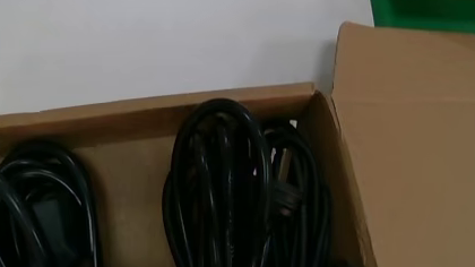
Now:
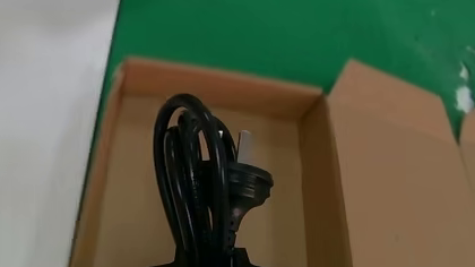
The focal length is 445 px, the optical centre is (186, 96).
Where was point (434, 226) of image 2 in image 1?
out of view
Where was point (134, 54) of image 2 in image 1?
out of view
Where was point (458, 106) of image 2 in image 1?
out of view
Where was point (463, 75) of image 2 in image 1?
out of view
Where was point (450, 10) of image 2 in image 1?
out of view
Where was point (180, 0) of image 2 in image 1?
out of view
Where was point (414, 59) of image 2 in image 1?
out of view
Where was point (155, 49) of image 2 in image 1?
out of view
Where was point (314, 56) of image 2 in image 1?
out of view
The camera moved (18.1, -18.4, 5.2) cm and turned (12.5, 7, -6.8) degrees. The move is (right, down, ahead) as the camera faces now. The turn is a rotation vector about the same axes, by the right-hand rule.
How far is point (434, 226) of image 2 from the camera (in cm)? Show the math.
Match in image 1: out of view, so can't triangulate
Depth ≈ 37.7 cm
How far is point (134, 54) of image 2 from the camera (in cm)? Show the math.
Match in image 1: out of view, so can't triangulate
Depth ≈ 42.6 cm
